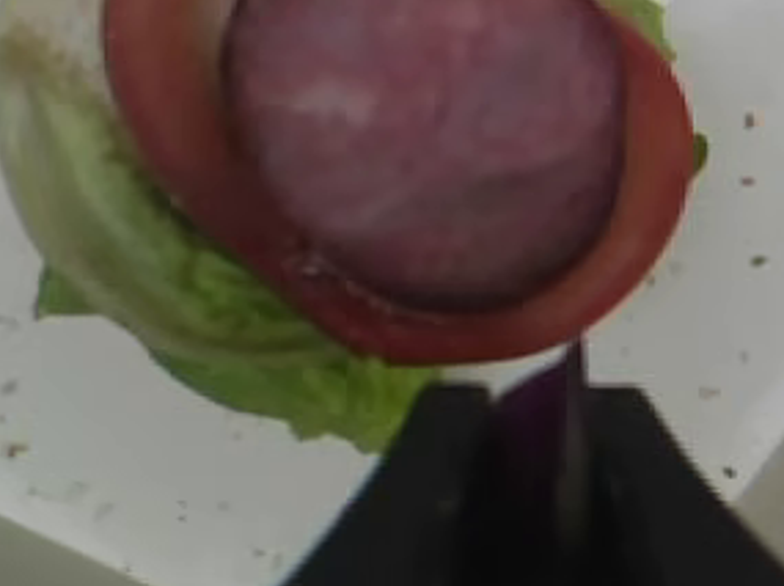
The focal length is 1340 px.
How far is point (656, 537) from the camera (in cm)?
8.9
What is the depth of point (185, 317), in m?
0.198
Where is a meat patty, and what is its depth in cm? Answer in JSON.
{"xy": [422, 72], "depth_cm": 18.3}
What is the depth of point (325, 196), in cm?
18.5
